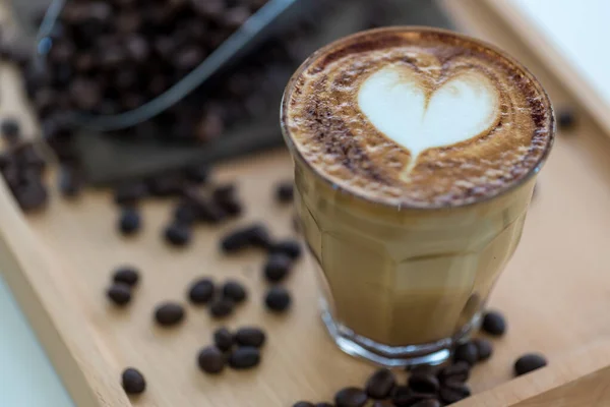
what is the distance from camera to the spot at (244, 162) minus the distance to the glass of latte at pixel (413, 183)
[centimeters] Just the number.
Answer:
13.5
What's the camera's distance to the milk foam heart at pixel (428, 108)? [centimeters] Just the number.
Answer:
38.7
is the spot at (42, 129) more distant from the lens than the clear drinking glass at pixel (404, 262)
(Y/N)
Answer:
Y.
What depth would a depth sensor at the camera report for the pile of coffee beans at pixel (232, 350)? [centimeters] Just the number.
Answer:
42.5
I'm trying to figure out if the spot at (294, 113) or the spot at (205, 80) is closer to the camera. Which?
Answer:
spot at (294, 113)
